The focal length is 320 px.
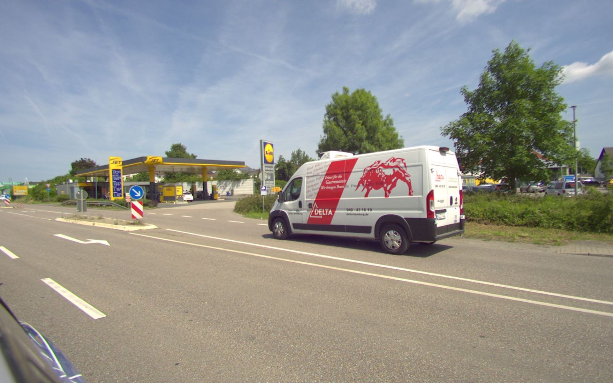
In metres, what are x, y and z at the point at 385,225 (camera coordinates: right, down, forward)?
(2.00, 0.81, 7.57)

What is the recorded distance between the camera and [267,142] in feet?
95.5

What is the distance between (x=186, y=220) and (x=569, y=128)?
22.7 metres

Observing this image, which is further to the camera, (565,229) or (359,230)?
(565,229)

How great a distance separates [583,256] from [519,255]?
4.34 ft

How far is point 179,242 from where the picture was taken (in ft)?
33.5

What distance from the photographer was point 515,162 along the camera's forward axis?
1747 centimetres

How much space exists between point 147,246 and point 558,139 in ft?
64.6

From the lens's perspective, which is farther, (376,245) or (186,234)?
(186,234)

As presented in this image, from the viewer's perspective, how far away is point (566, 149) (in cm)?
1745

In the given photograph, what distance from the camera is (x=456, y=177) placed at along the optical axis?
651 centimetres

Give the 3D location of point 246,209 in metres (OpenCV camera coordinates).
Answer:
(-4.08, 1.36, 23.59)

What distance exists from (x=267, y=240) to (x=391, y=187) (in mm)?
4665

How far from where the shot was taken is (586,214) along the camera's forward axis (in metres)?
11.3

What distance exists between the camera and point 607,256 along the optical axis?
6.75m

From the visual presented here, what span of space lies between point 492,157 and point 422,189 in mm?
2154

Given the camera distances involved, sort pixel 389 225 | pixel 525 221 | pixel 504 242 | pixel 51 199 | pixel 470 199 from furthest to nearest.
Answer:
1. pixel 51 199
2. pixel 525 221
3. pixel 504 242
4. pixel 389 225
5. pixel 470 199

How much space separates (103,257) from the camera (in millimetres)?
7913

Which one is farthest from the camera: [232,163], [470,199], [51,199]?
[51,199]

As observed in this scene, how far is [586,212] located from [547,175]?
700 centimetres

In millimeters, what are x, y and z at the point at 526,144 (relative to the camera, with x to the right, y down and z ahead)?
(13876, -2777, 19642)

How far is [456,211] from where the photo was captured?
6.48m

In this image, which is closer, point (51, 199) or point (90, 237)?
point (90, 237)
